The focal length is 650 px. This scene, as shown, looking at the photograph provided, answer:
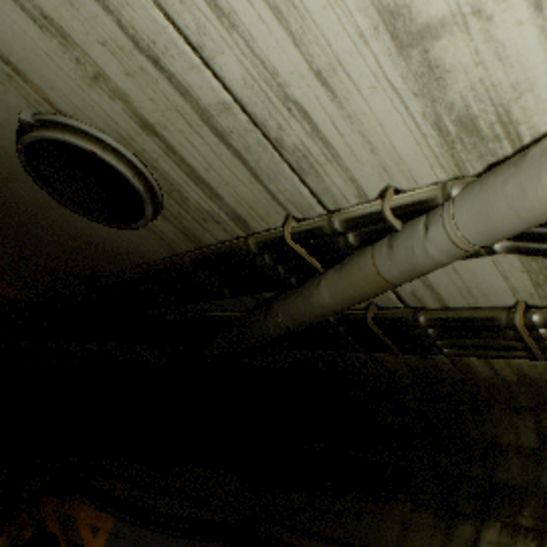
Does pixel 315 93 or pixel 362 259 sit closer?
pixel 315 93

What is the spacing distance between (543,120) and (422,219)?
0.56 meters

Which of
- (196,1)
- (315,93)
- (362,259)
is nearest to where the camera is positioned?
(196,1)

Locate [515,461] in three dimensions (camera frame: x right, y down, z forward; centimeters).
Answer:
(171, 135, 450)

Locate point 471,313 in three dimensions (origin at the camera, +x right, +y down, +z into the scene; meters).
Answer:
(1.00, 0.24, 3.39)

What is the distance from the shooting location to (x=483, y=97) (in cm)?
234

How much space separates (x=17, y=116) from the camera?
11.3ft

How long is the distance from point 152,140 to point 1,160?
4.12ft

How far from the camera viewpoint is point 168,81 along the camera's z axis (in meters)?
2.83

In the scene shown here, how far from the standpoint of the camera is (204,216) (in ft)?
12.0

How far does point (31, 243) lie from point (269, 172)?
254 cm

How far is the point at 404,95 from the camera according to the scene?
96.7 inches

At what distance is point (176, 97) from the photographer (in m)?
2.89

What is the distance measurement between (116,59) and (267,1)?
2.62 feet

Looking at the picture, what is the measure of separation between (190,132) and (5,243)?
106 inches

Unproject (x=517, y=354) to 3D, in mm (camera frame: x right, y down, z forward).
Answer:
(1290, 459, 3490)

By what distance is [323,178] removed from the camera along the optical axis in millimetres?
3002

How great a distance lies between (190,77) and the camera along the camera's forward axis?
9.05ft

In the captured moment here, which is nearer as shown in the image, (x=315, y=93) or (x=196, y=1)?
(x=196, y=1)

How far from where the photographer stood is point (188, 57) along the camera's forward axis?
2.67 metres

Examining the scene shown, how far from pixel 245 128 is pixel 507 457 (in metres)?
3.10

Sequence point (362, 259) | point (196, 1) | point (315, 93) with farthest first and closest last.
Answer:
point (362, 259), point (315, 93), point (196, 1)
